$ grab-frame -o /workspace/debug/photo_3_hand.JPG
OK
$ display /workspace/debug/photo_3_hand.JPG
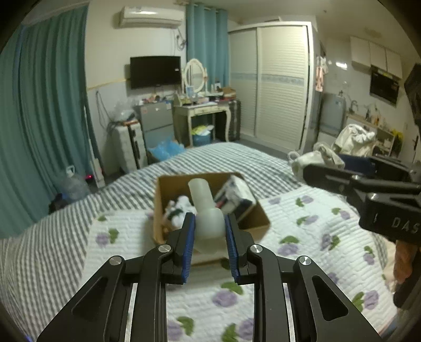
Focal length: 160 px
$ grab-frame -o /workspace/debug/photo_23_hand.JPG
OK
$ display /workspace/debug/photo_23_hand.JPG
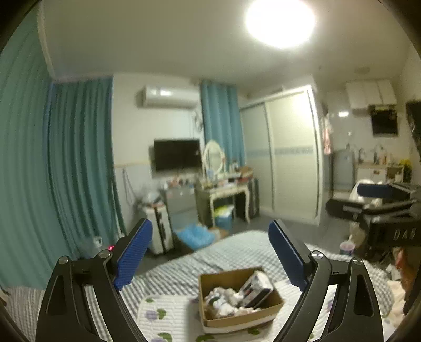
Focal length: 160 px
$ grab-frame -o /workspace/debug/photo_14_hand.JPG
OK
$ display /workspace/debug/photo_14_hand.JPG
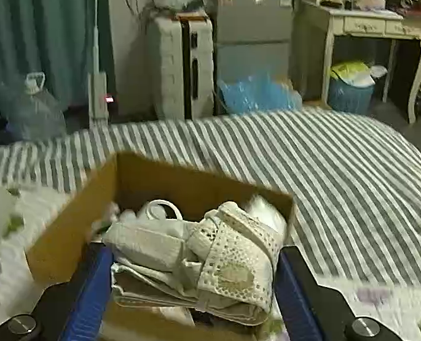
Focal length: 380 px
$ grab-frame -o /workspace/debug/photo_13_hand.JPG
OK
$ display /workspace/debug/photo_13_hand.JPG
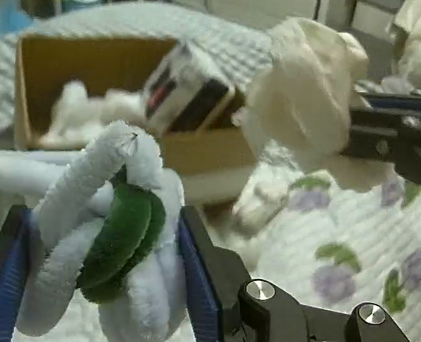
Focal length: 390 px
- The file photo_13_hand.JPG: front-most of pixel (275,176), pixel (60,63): pixel (60,63)
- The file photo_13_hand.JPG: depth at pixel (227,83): 38.1 cm
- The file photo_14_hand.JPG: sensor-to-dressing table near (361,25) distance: 182.1 cm
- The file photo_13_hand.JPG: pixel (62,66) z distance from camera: 39.7 cm
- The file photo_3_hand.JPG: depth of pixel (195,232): 11.2 cm
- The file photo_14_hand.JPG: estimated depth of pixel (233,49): 181.4 cm
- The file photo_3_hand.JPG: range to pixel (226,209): 34.3 cm
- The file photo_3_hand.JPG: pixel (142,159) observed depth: 173.5 cm
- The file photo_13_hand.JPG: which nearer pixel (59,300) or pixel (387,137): pixel (59,300)
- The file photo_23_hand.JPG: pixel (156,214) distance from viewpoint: 172.4 cm
